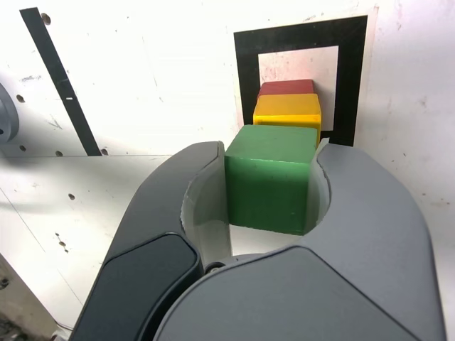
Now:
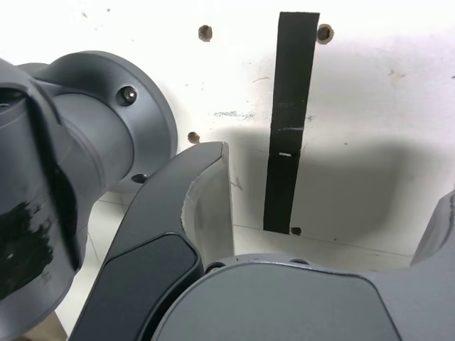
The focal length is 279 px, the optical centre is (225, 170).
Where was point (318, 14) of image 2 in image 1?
[36, 8]
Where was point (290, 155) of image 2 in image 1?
[72, 98]
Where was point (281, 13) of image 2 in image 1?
[19, 10]
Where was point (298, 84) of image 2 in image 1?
[50, 51]
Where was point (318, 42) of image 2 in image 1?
[45, 24]
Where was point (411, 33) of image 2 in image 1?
[83, 10]
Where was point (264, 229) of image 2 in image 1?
[88, 155]
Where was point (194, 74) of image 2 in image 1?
out of view
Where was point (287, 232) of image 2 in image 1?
[100, 154]
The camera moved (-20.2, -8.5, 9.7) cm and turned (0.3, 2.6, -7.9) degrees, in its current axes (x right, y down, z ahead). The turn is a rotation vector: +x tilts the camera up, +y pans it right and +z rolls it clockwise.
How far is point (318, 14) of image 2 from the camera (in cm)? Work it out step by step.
Same point in image 1: (36, 8)
Lens distortion: small
With the camera's turn undone = (36, 8) rotated by (-0.3, -2.6, 7.9) degrees = (43, -21)
Shift in x = 43 - 318 = -275 px
Pixels from centre = 43 - 225 = -182 px
Depth = (focal length * move right - pixels from centre * move ahead) / shift = (279 * (-20.2) - (-182) * 9.7) / (-275) = (-5635.8 - (-1765.4)) / (-275) = -3870.4 / (-275) = 14.1 cm
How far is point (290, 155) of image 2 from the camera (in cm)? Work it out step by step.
Same point in image 1: (72, 98)
Lens distortion: small
With the camera's turn undone = (72, 98) rotated by (-0.3, -2.6, 7.9) degrees = (67, 76)
Shift in x = 67 - 290 = -223 px
Pixels from centre = 67 - 225 = -158 px
Depth = (focal length * move right - pixels from centre * move ahead) / shift = (279 * (-20.2) - (-158) * 9.7) / (-223) = (-5635.8 - (-1532.6)) / (-223) = -4103.2 / (-223) = 18.4 cm
